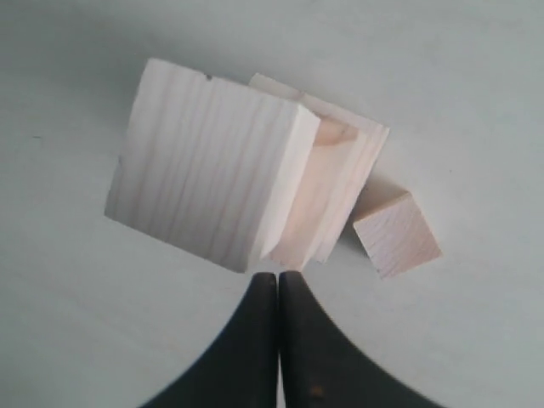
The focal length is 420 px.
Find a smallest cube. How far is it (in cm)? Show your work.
Position in the image: (393, 231)
Endpoints: (382, 205), (410, 267)
Span in the image = sqrt((410 - 382)^2 + (267 - 205)^2) = 68 px
Actual span: about 4.0 cm
Distance from the camera = focal length * actual span / span in the image = 420 * 4.0 / 68 = 24.7 cm
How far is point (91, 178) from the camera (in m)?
0.343
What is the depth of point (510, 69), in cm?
26.1
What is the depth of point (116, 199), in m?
0.127
